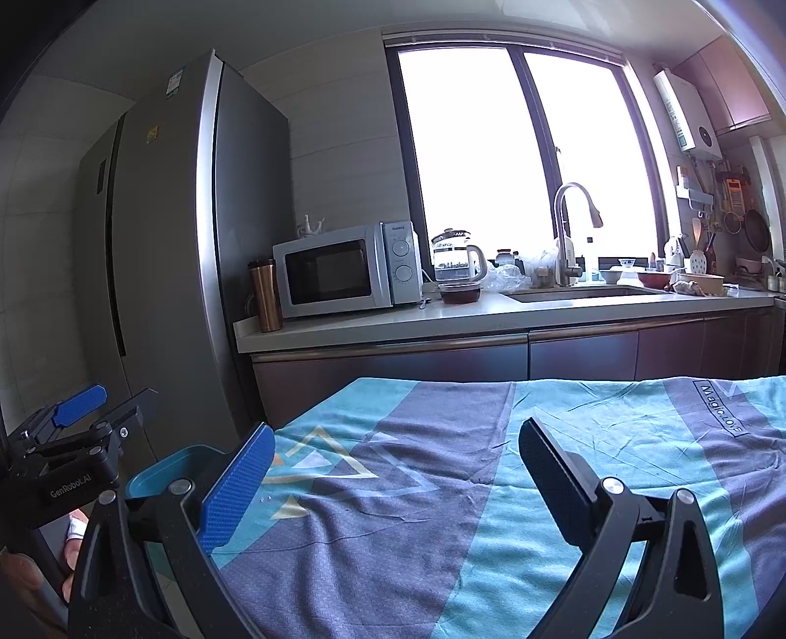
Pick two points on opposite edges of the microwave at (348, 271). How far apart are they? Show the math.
Physical span ≈ 24.4 cm
Edge pixels: (342, 229), (354, 310)
Span in the image = √((354 − 342)² + (310 − 229)²) = 82 px
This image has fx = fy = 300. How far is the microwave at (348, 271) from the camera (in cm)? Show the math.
Depth = focal length × physical span ÷ span in the image = 300 × 24.4 ÷ 82 = 89.3 cm
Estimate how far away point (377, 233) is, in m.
0.81
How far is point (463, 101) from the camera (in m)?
1.12
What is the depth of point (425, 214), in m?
1.29
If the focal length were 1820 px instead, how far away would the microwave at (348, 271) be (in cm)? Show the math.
Depth = focal length × physical span ÷ span in the image = 1820 × 24.4 ÷ 82 = 541.6 cm
